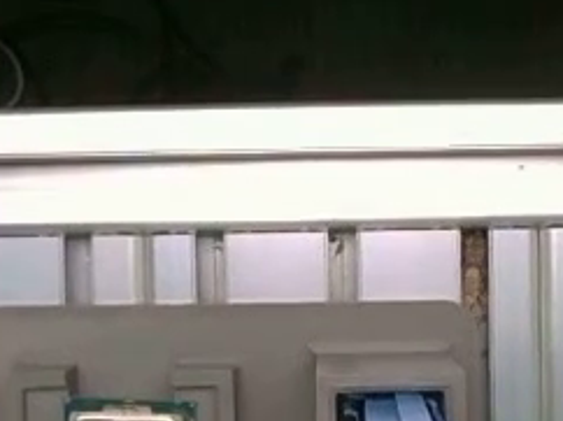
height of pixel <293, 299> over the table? 0 millimetres
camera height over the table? 274 millimetres
